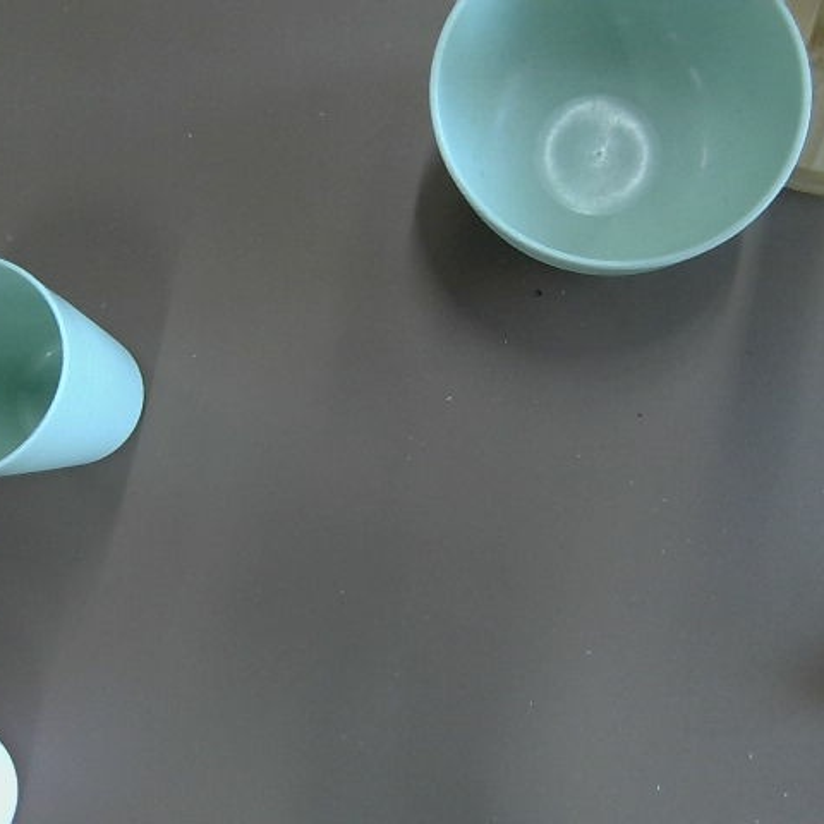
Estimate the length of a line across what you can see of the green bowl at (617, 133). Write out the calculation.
Physical size ≈ 12.9 cm
Edge pixels: (436, 137), (804, 137)
Size in the image = 804 − 436 = 368 px
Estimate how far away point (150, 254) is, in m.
0.347
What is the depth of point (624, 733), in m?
0.311
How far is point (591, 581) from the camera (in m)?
0.319
